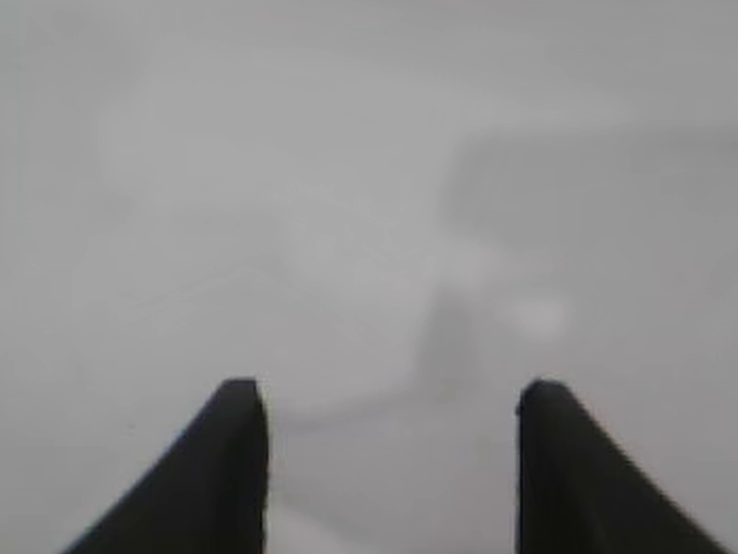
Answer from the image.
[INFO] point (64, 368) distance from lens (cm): 27.4
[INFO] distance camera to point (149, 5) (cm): 27.2
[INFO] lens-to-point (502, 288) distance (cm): 24.6
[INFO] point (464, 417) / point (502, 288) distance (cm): 3.0
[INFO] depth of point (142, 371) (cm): 26.8
